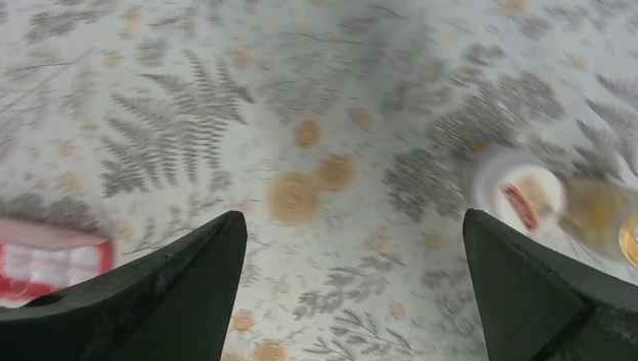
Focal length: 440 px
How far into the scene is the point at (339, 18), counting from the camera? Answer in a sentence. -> From the viewpoint of this photo, the point at (339, 18) is 34.2 centimeters away.
